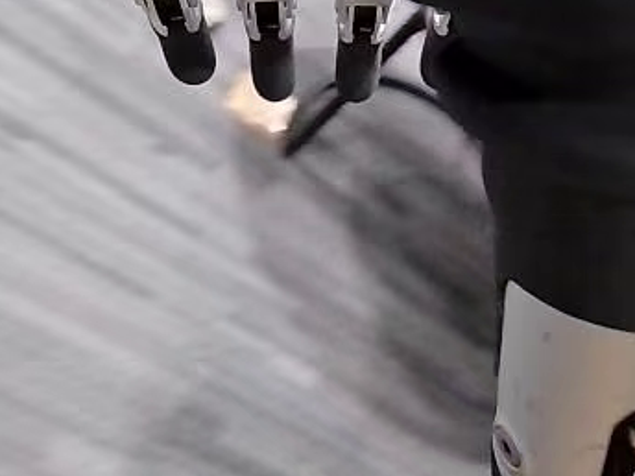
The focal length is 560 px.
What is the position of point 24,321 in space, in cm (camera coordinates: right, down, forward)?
(-35.3, 10.1, 68.4)

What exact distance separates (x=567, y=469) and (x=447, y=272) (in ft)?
3.131

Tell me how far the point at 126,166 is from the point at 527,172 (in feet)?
2.653

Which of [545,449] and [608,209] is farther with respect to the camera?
[545,449]

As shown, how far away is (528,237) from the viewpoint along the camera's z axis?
6.9cm

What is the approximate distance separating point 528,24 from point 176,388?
757 mm

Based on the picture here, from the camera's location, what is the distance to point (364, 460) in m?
0.854

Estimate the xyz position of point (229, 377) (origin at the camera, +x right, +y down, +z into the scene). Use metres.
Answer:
(-0.123, 0.195, 0.788)

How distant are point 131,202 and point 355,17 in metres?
0.696

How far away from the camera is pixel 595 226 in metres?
0.062

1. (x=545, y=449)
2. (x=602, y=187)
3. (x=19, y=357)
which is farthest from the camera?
(x=19, y=357)

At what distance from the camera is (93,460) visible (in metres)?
0.670

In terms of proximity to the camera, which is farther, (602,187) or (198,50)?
(198,50)

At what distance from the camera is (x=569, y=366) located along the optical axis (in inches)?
2.92

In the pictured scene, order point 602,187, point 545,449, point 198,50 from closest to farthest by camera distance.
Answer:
point 602,187
point 545,449
point 198,50

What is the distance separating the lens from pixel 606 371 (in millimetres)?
72

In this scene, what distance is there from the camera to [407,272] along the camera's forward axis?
975 millimetres

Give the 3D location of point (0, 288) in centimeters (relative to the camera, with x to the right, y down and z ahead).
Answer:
(-38.2, 6.1, 68.4)

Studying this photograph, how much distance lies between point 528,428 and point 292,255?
2.634ft

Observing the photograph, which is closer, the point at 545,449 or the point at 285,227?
the point at 545,449

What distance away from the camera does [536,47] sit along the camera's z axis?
55mm

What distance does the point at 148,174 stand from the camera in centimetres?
81.9

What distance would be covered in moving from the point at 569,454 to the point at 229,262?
2.534 ft
